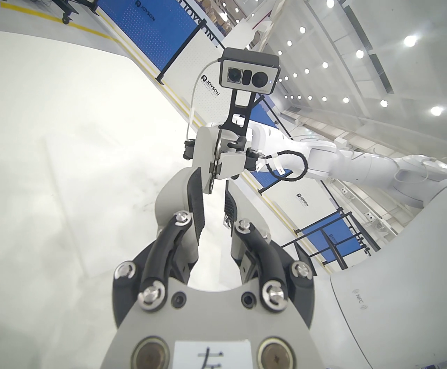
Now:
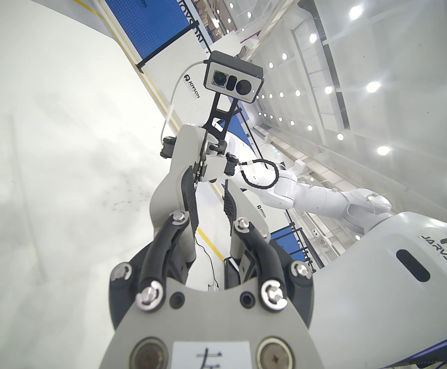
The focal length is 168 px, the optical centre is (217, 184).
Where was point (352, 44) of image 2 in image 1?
[374, 0]
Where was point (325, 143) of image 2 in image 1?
[367, 113]
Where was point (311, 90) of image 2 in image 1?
[340, 59]
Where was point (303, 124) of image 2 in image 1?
[338, 97]
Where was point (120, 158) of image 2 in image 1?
[146, 165]
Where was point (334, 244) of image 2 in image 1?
[393, 226]
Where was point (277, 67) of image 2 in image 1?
[296, 43]
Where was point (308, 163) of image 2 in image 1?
[350, 140]
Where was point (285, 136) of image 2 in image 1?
[318, 115]
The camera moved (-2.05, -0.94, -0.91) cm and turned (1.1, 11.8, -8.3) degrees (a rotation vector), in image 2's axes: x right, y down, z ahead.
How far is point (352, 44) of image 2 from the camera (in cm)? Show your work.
Match in image 1: (374, 0)
Lens distortion: too large to triangulate
Depth ≈ 317.8 cm
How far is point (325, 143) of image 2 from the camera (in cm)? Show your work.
Match in image 1: (367, 113)
Lens distortion: too large to triangulate
Depth ≈ 554.1 cm
